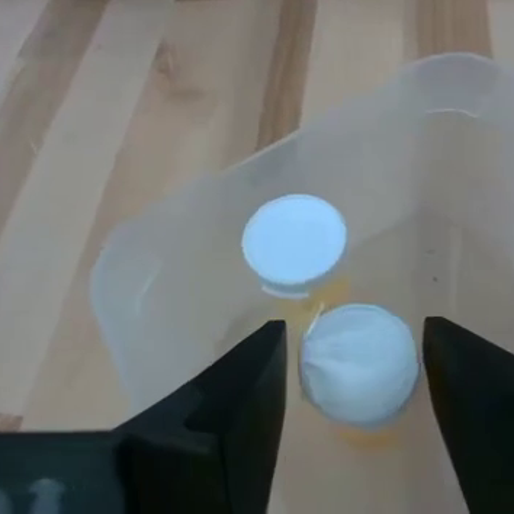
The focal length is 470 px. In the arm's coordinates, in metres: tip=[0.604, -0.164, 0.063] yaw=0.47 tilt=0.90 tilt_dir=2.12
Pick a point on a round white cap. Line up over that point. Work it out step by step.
Round white cap: at (357, 360)
Going straight down, the gripper lands at: (352, 339)
Gap right in the picture ~ 0.000 m
Gap up in the picture ~ -0.008 m
Picture right, in the arm's axes = (cos(yaw), sin(yaw)) = (cos(0.47), sin(0.47)) = (0.892, 0.453)
Picture up, in the arm's axes = (-sin(yaw), cos(yaw)) = (-0.453, 0.892)
Move = gap right * picture right + gap up * picture up = 0.000 * (0.892, 0.453) + (-0.008) * (-0.453, 0.892) = (0.004, -0.007) m
Target = tip + move = (0.604, -0.164) + (0.004, -0.007) = (0.608, -0.171) m
Distance to move = sqrt(0.004**2 + (-0.007)**2) = 0.008 m
Already lined up (within 0.02 m)? 0.008 < 0.02, so yes
